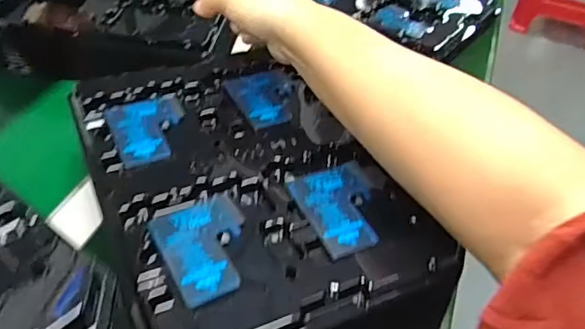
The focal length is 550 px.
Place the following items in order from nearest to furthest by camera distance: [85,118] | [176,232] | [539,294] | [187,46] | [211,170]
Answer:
1. [539,294]
2. [176,232]
3. [211,170]
4. [85,118]
5. [187,46]

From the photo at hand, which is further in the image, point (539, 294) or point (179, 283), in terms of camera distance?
point (179, 283)

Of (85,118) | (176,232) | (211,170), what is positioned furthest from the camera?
(85,118)

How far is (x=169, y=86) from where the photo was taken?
48.3 centimetres

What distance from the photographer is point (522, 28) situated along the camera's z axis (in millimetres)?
2490

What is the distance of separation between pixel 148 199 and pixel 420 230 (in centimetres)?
18.5

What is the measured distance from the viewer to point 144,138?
43.2cm

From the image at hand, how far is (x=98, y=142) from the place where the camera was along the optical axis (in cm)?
42.5

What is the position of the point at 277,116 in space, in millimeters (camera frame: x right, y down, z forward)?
(-13, -40, 460)

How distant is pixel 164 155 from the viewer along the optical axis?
421mm

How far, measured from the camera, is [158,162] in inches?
16.37

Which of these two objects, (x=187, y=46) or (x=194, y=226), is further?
(x=187, y=46)

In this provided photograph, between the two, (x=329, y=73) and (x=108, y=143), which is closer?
(x=329, y=73)

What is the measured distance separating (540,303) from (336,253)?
5.39 inches

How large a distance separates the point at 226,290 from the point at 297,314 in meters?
0.047

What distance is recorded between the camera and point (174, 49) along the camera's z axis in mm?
597

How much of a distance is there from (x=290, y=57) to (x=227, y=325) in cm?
20.3

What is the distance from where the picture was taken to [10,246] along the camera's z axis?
24.2cm

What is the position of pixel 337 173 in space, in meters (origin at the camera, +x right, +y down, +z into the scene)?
(0.034, 0.006, 0.415)

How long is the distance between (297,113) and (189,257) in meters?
0.172

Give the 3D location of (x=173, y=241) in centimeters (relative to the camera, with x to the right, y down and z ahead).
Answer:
(-7.7, 5.0, 35.7)

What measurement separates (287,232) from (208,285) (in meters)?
0.064

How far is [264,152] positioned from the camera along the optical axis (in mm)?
419
